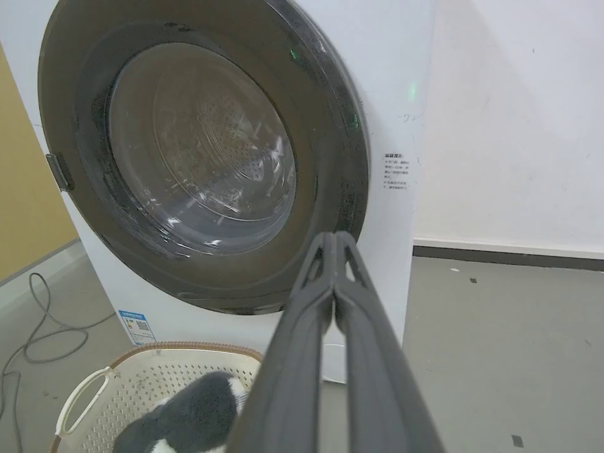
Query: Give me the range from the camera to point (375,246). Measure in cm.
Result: Its depth is about 43.9 cm.
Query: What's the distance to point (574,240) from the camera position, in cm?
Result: Roughly 81.1 cm.
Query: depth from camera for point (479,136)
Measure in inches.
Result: 29.6 in or so.
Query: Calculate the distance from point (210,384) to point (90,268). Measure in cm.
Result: It comes to 87.6 cm.
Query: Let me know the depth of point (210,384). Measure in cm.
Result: That's 53.7 cm.
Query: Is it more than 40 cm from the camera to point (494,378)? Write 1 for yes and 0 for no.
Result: 1
